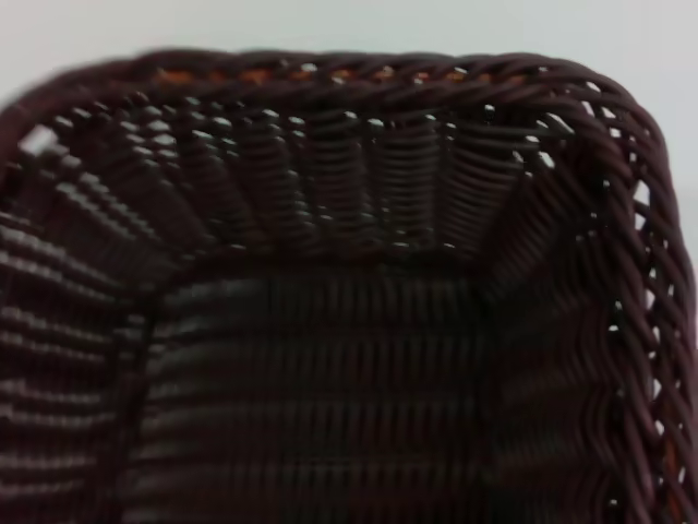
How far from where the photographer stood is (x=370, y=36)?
1.022 feet

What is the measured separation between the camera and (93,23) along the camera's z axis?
333 mm

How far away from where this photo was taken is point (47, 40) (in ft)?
1.108

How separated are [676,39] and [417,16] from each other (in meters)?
0.116

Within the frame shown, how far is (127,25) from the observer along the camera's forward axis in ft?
1.081

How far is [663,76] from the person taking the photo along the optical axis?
29.3 centimetres

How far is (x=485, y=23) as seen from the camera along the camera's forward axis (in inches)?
11.98

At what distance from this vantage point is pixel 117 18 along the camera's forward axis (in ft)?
1.082

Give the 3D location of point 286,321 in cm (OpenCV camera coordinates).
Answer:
(-3.2, 2.6, 29.9)

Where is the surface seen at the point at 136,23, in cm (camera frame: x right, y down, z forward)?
(-10.8, -11.8, 32.8)

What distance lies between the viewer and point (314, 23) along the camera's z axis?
0.318m

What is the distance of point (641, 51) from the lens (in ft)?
0.967

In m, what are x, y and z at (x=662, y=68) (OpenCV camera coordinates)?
(0.135, -0.086, 0.293)
